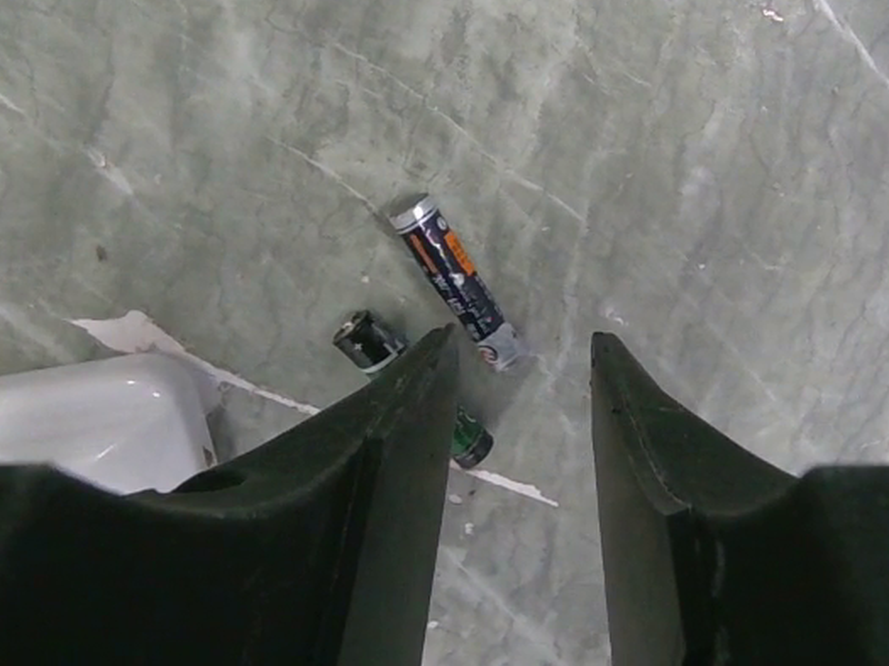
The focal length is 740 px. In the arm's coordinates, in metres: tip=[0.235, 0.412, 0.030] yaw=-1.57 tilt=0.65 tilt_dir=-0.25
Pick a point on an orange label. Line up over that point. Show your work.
Orange label: pixel (458, 278)
Where the gripper would land: (510, 329)
Gap right in the image ~ -0.011 m
Gap up in the image ~ 0.013 m
Image right, in the arm's axes = (cos(yaw), sin(yaw)) = (cos(-1.57), sin(-1.57)) = (0.001, -1.000)
Image up, in the arm's axes = (-sin(yaw), cos(yaw)) = (1.000, 0.001)
Move = gap right * image right + gap up * image up = -0.011 * (0.001, -1.000) + 0.013 * (1.000, 0.001) = (0.013, 0.011) m
Goal = tip + move = (0.235, 0.412) + (0.013, 0.011) = (0.248, 0.423) m
Distance to move = sqrt(0.013**2 + 0.011**2) = 0.017 m
Already lined up (within 0.02 m)? 0.017 < 0.02, so yes
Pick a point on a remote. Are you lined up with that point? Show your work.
Remote: pixel (56, 416)
Where the gripper would land: (510, 329)
Gap right in the image ~ -0.091 m
Gap up in the image ~ -0.010 m
Image right, in the arm's axes = (cos(yaw), sin(yaw)) = (cos(-1.57), sin(-1.57)) = (0.001, -1.000)
Image up, in the arm's axes = (-sin(yaw), cos(yaw)) = (1.000, 0.001)
Move = gap right * image right + gap up * image up = -0.091 * (0.001, -1.000) + (-0.010) * (1.000, 0.001) = (-0.010, 0.091) m
Goal = tip + move = (0.235, 0.412) + (-0.010, 0.091) = (0.225, 0.503) m
Distance to move = sqrt((-0.010)**2 + 0.091**2) = 0.092 m
Lined up (within 0.02 m)? 0.092 >= 0.02, so no
